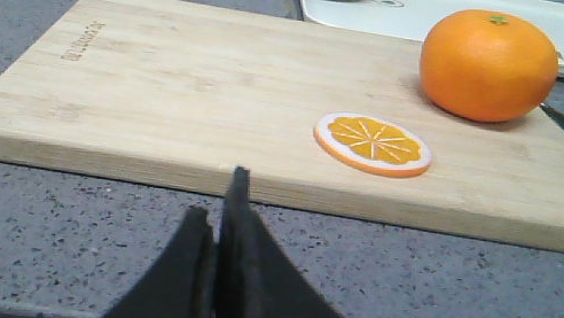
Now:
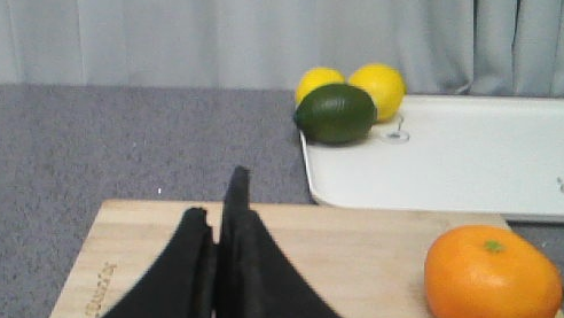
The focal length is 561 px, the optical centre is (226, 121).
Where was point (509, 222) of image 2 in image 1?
hidden
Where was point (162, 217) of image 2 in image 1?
[153, 4]
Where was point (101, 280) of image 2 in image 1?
[88, 30]
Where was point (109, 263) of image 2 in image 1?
[97, 22]
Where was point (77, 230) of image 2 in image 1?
[61, 8]
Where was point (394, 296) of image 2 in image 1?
[385, 83]
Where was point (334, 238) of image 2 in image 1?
[327, 42]
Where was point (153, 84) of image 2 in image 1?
out of view
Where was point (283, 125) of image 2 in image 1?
out of view
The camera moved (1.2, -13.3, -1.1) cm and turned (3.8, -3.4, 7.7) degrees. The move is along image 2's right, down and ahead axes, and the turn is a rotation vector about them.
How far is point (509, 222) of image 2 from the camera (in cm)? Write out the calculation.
Match in image 1: hidden, so can't triangulate
Depth by eye ≈ 48.2 cm
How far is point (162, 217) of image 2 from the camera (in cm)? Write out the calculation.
Match in image 1: (153, 4)
Lens distortion: small
With the camera's turn undone = (153, 4) rotated by (-3.8, 3.4, -7.7) degrees = (175, 51)
Parallax in y = 51 − 217 = -166 px
Pixels from centre = 51 − 121 = -70 px
Depth = (focal length × move down − pixels from centre × move ahead) ÷ parallax = (561 × (-13.3) − (-70) × (-1.1)) ÷ (-166) = (-7461.3 − 77) ÷ (-166) = -7538.3 ÷ (-166) = 45.4 cm
